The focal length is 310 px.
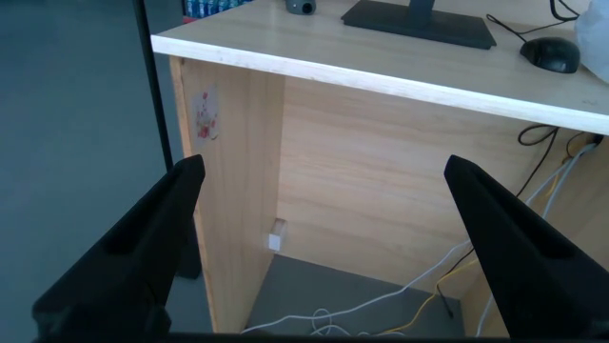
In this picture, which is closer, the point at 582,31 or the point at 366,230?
the point at 582,31

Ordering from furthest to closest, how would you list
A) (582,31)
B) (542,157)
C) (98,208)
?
(98,208)
(542,157)
(582,31)

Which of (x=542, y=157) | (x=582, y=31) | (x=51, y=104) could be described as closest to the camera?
(x=582, y=31)

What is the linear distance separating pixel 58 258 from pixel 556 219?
1688 mm

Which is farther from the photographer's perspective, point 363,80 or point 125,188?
point 125,188

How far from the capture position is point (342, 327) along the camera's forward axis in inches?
41.33

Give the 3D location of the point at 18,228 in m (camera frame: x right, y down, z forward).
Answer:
(-1.226, 0.196, 1.329)

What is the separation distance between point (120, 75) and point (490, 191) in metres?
2.52

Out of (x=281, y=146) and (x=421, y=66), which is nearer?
(x=421, y=66)

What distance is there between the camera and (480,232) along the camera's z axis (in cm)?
10.7

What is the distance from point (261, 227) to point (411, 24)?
26.46 inches

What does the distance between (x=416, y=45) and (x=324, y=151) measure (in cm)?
49.7

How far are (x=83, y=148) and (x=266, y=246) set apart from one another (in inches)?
51.04

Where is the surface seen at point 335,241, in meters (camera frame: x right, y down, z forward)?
(0.120, 0.215, 1.115)

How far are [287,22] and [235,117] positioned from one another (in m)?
0.20

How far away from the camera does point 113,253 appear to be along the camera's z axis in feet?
0.26

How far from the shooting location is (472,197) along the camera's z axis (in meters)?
0.11

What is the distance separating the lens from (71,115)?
6.037 feet

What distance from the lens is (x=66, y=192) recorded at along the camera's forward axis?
147.0 centimetres

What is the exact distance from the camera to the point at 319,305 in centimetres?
109.7

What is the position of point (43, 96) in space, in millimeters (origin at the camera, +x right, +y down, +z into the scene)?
(-1690, -562, 1995)

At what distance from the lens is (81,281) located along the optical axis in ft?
0.23

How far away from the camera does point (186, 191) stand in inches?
4.38
